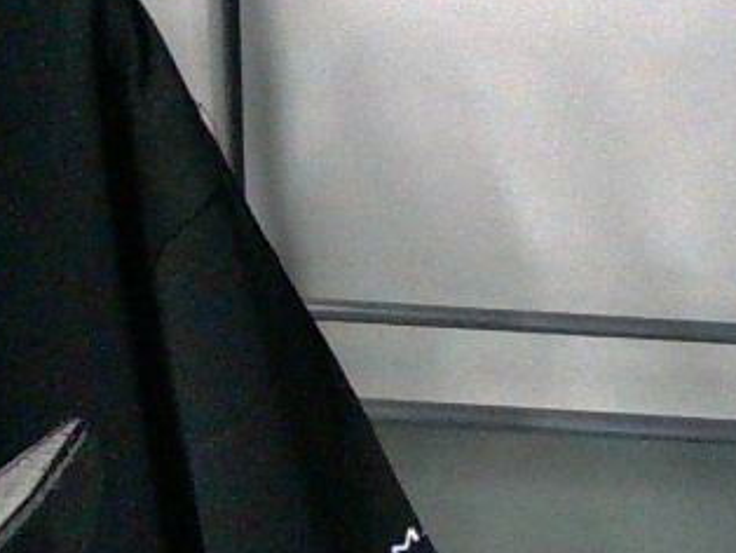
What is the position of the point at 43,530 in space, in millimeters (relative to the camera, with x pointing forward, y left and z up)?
(85, 30, -23)

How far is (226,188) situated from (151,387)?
0.239ft

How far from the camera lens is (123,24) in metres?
0.290

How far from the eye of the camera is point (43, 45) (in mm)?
282

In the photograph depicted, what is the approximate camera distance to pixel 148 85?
295mm

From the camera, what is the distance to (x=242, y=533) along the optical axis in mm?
327

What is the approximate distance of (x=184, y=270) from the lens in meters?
0.303

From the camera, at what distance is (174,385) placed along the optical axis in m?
0.315

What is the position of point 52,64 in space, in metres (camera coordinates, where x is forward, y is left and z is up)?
(0.283, 0.095, 0.064)

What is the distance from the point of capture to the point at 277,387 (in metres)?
0.320

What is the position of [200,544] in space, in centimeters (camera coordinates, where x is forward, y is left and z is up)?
(34.1, 6.1, -9.8)

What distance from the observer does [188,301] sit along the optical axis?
0.305 metres

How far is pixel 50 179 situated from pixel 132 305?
0.049 metres

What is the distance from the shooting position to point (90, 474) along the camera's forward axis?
0.104m
